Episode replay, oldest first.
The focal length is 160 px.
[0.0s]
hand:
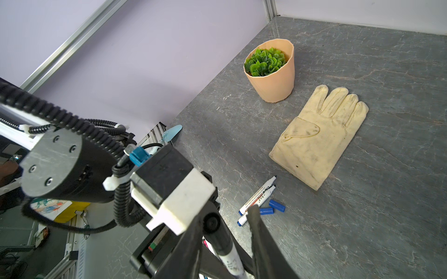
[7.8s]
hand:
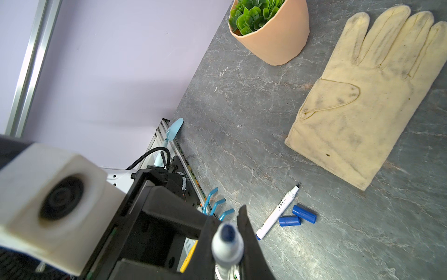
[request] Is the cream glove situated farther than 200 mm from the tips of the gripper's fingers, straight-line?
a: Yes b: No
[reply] a: Yes
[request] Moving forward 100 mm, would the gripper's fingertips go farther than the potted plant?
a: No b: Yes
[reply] a: No
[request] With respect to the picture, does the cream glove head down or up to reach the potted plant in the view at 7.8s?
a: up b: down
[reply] a: up
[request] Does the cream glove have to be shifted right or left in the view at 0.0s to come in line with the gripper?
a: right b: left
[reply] b: left
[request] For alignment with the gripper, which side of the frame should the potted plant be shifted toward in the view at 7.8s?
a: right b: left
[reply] b: left
